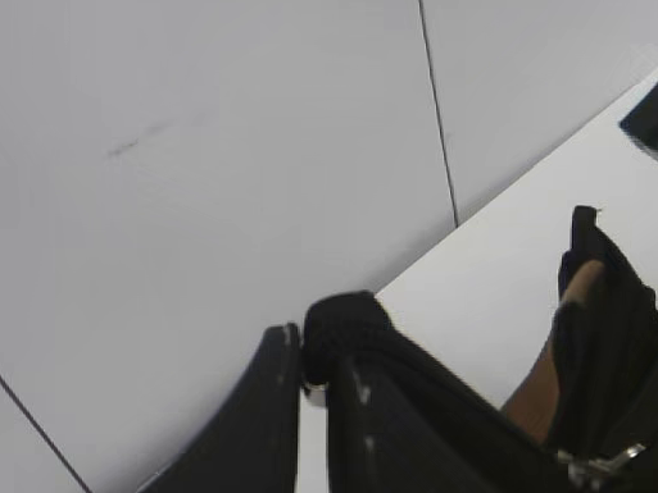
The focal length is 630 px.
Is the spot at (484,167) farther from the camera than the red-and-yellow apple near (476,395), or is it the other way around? not in the image
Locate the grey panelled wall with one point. (212,114)
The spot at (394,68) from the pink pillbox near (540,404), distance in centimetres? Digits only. no pink pillbox visible
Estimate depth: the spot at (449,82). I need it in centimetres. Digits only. 51.6
